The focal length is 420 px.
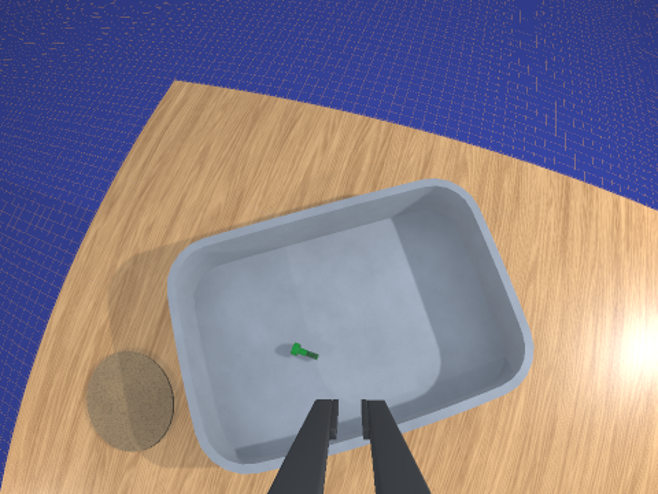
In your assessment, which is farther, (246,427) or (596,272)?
(596,272)

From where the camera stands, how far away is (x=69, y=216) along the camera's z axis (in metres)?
1.214

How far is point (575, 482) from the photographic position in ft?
0.986

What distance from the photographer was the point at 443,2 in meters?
1.544

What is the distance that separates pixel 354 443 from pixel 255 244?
0.631 feet

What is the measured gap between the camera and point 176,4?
5.274 feet

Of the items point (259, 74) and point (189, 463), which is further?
point (259, 74)

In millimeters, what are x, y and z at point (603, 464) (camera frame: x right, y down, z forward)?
(265, 213, 303)

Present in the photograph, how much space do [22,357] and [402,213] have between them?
1.284 metres

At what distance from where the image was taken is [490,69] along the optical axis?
4.534 ft

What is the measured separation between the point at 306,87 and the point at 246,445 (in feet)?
4.130

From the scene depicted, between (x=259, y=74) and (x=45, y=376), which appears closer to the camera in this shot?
(x=45, y=376)

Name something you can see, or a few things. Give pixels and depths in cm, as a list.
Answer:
- bolt (303,351): 35.0 cm
- bin (351,302): 37.4 cm
- coaster (130,401): 34.4 cm

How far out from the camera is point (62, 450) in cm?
32.7

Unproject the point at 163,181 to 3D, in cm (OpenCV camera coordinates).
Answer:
(-18.4, -7.2, 43.4)

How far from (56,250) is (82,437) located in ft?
3.526

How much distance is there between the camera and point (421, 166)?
1.404 feet

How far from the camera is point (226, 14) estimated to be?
5.079 ft
